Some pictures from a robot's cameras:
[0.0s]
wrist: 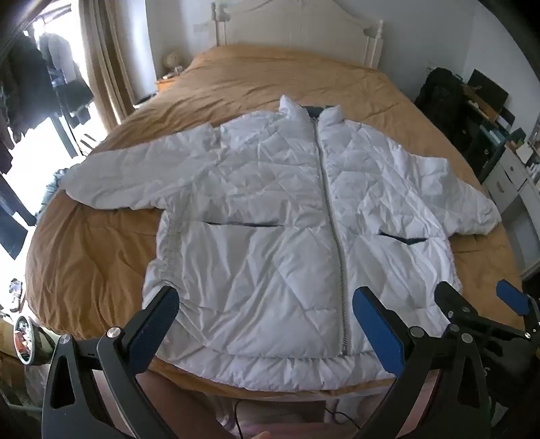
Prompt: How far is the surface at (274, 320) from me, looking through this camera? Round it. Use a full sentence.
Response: Relative to the camera, the surface at (274, 320) sits at a depth of 24 cm.

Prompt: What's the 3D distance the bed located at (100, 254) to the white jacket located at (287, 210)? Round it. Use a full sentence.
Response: The 3D distance between the bed located at (100, 254) and the white jacket located at (287, 210) comes to 37 cm.

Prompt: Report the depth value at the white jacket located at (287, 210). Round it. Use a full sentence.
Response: In camera coordinates, the white jacket located at (287, 210) has a depth of 35 cm.

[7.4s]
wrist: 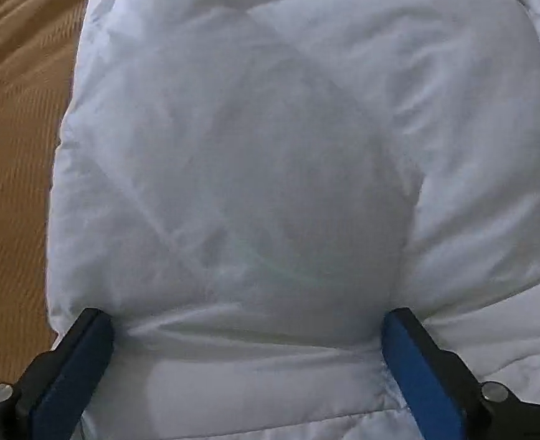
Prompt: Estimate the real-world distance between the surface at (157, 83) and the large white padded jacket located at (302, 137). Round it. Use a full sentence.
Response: A string stretched from the surface at (157, 83) to the large white padded jacket located at (302, 137) would measure 5 cm.

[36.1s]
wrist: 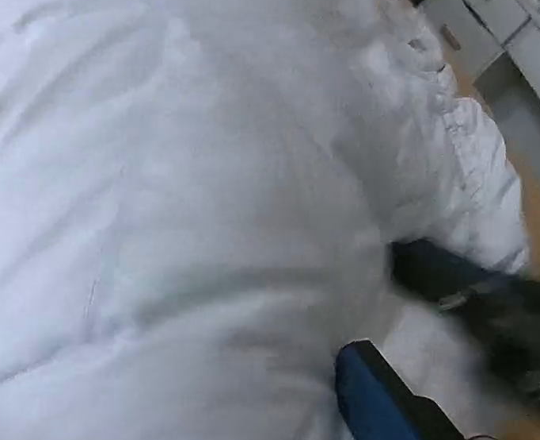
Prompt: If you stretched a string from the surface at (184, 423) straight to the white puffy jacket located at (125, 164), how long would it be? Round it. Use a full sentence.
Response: Measured in 3D, the distance from the surface at (184, 423) to the white puffy jacket located at (125, 164) is 5 cm.

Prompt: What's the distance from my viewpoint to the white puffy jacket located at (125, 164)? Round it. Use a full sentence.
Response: Along the camera's viewing axis, the white puffy jacket located at (125, 164) is 9 cm out.

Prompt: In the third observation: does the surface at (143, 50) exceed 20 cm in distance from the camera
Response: No.

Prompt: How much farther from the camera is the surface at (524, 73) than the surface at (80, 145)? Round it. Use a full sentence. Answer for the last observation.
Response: Along the viewing axis, the surface at (524, 73) lies beyond the surface at (80, 145) by 128 cm.

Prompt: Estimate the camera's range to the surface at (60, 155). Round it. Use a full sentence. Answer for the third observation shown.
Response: By my estimate, the surface at (60, 155) is 9 cm from the camera.

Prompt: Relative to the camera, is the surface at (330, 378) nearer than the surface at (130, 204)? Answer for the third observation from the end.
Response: Yes.

